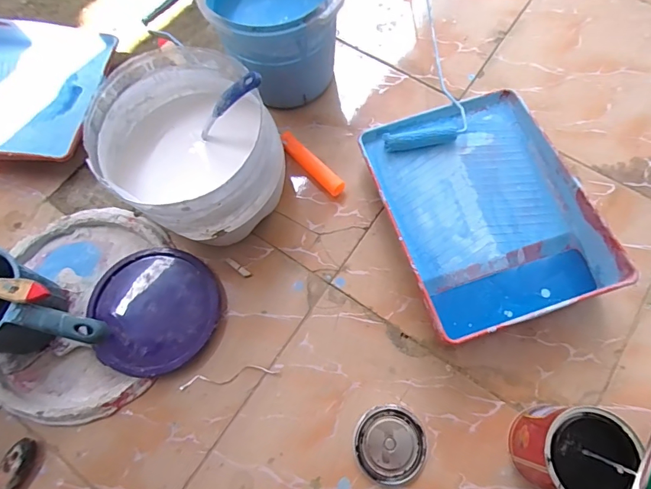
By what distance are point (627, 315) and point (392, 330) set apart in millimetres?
344

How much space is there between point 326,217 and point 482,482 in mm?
434

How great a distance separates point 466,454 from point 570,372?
187 millimetres

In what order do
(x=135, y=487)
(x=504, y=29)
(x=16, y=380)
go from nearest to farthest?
(x=135, y=487) < (x=16, y=380) < (x=504, y=29)

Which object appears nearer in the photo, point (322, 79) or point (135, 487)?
point (135, 487)

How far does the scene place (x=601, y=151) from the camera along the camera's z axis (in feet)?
2.258

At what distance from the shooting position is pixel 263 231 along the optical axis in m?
0.678

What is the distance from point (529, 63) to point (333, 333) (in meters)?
0.608

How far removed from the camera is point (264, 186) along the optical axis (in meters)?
0.581

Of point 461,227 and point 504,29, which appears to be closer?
point 461,227

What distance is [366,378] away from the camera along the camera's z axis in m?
0.596

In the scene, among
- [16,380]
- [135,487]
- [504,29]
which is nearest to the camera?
[135,487]

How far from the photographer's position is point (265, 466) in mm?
566

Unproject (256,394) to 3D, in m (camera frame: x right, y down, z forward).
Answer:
(-0.098, 0.214, 0.600)

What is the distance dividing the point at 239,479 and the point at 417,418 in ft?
0.833

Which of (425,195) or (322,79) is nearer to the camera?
(425,195)

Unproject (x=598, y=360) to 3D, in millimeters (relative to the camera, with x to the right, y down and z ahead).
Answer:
(387, 164, 578)

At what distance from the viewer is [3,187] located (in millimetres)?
751

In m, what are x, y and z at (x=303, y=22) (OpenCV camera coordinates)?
(-0.029, -0.302, 0.571)

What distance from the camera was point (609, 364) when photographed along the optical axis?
0.576 m

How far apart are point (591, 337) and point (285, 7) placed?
69.3cm

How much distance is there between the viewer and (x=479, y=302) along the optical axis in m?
0.609

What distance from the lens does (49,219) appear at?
0.733 metres
